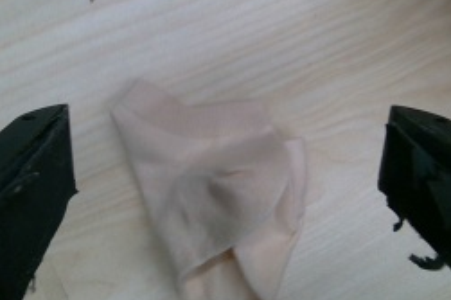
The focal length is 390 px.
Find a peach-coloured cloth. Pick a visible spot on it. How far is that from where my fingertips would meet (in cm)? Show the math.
Where the fingertips would meet: at (227, 132), depth: about 11.4 cm
Peach-coloured cloth: at (218, 171), depth: about 20.0 cm
Forward = object depth - fingertip depth = 20.0 - 11.4 = 8.6 cm
Right of the fingertips: about 0.3 cm
Down from the fingertips: about 2.6 cm
Distance = sqrt(forward^2 + right^2 + down^2) = sqrt(8.6^2 + 0.3^2 + 2.6^2) = 9.0 cm
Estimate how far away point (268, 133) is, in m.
0.202
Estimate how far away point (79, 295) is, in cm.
19.1
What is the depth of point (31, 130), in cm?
8.2
